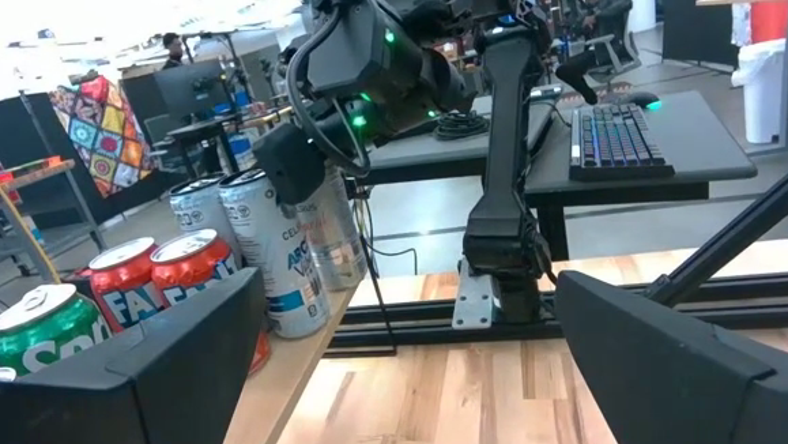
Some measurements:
Depth of the silver can at [196, 206] from the viewer? About 0.38 m.
Check which of the green can at [51, 324] and the canned beverage at [272, 240] is farther from the camera. The canned beverage.
Whats the length of the canned beverage at [272, 240] About 0.16 m.
